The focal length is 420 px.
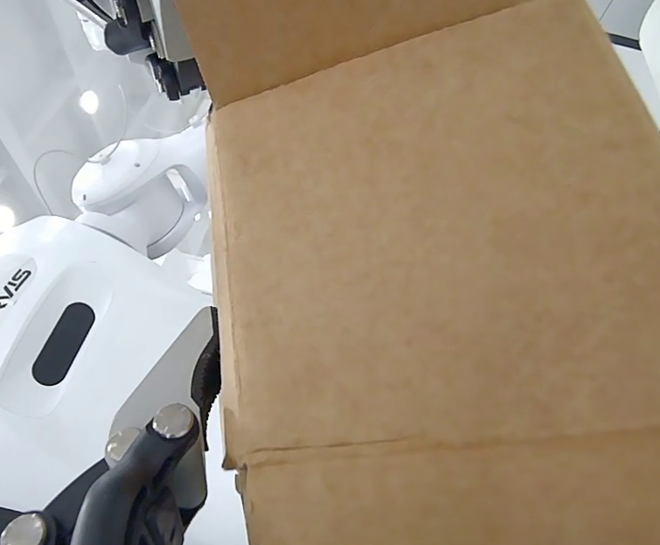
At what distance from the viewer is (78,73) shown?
4490mm

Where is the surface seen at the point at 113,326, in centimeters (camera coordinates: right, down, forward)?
(-17.0, 4.1, 30.1)

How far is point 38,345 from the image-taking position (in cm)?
26.4

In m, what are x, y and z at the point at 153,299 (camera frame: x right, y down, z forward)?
(-0.150, 0.022, 0.333)

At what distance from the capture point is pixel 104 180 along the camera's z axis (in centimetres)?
42.8

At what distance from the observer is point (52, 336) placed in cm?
27.3

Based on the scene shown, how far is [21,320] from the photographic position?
0.260 metres

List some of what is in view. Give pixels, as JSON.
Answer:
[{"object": "carton", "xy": [462, 289]}]

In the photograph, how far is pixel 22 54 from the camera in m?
3.761

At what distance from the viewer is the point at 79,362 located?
27.6cm

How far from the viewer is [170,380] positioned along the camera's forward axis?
0.103 m
